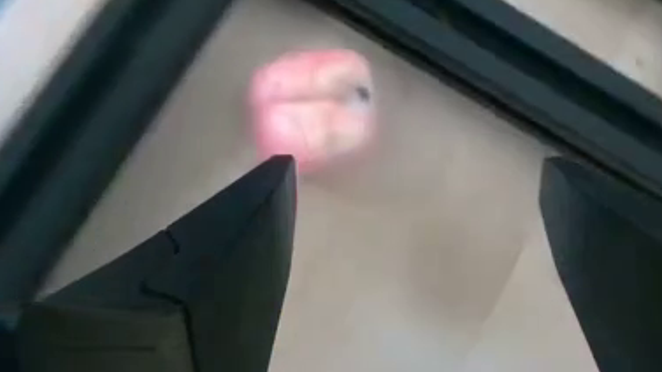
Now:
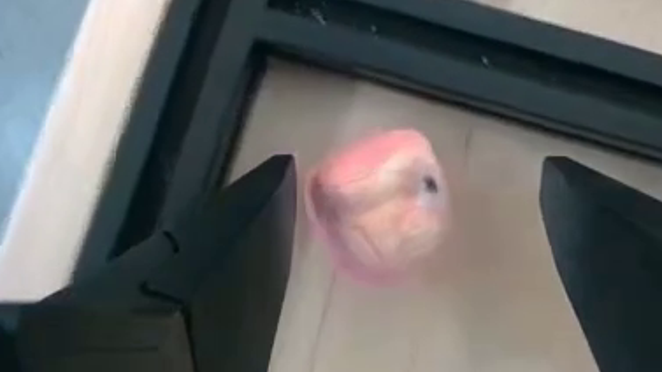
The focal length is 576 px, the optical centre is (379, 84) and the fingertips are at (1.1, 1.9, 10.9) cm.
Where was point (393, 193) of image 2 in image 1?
[329, 94]
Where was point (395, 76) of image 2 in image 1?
[372, 15]
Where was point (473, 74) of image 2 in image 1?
[441, 32]
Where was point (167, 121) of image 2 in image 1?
[145, 6]
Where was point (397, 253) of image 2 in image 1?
[324, 145]
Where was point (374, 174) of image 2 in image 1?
[315, 75]
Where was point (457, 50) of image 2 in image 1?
[430, 7]
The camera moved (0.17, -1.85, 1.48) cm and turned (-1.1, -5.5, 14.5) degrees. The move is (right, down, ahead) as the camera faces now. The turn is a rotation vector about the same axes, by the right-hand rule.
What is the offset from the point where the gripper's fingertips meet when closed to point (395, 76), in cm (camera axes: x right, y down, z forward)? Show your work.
Match in image 1: (372, 15)
Lens distortion: small
With the camera's turn undone = (372, 15) rotated by (1.1, 5.5, -14.5) degrees = (408, 1)
Parallax in y = 1 - 76 = -75 px
Pixels from centre = 1 - 84 = -83 px
Depth = (focal length * move down - pixels from centre * move ahead) / parallax = (576 * (-1.85) - (-83) * 1.48) / (-75) = (-1065.6 - (-122.84)) / (-75) = -942.76 / (-75) = 12.6 cm
Right of the camera = (x - centre x) * depth / focal length = (395 - 379) * 12.6 / 576 = 0.3 cm
Down from the camera = (y - centre y) * depth / focal length = (76 - 84) * 12.6 / 576 = -0.2 cm
Offset = (right, down, depth) - fingertips = (0.3, -0.2, 12.6) - (1.1, 1.9, 10.9) = (-0.8, -2.1, 1.7) cm
Would closing now pinch that exact spot? no
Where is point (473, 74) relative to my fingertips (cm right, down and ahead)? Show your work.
Match in image 1: (441, 32)
Lens distortion: small
With the camera's turn undone = (441, 32) rotated by (1.1, 5.5, -14.5) degrees = (481, -1)
Parallax in y = -1 - 74 = -75 px
Pixels from centre = -1 - 84 = -85 px
Depth = (focal length * move down - pixels from centre * move ahead) / parallax = (576 * (-1.85) - (-85) * 1.48) / (-75) = (-1065.6 - (-125.8)) / (-75) = -939.8 / (-75) = 12.5 cm
Right of the camera = (x - centre x) * depth / focal length = (473 - 379) * 12.5 / 576 = 2.0 cm
Down from the camera = (y - centre y) * depth / focal length = (74 - 84) * 12.5 / 576 = -0.2 cm
Offset = (right, down, depth) - fingertips = (2.0, -0.2, 12.5) - (1.1, 1.9, 10.9) = (0.9, -2.1, 1.6) cm
Would closing now pinch that exact spot? no
